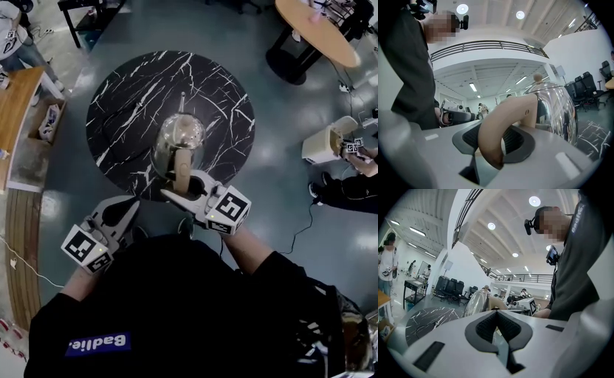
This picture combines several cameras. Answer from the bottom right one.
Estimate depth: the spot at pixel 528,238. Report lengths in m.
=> 3.462 meters.
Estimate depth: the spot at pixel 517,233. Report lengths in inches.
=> 135.5 inches.
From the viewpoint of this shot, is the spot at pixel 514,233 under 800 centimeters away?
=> Yes.
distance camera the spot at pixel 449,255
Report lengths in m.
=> 2.712 meters.
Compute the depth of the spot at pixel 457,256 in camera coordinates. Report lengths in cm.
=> 313.6 centimeters.
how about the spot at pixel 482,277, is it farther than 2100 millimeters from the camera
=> Yes.
